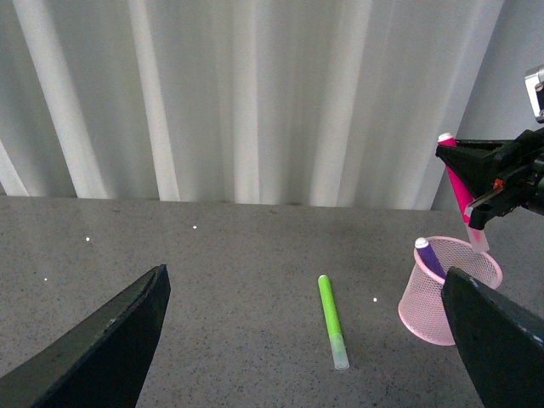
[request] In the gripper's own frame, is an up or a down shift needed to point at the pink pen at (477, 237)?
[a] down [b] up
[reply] [a] down
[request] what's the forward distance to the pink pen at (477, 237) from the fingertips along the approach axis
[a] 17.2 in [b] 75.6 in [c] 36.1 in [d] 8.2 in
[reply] [d] 8.2 in
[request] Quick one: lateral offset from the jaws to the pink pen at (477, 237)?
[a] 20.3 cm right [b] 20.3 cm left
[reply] [a] 20.3 cm right
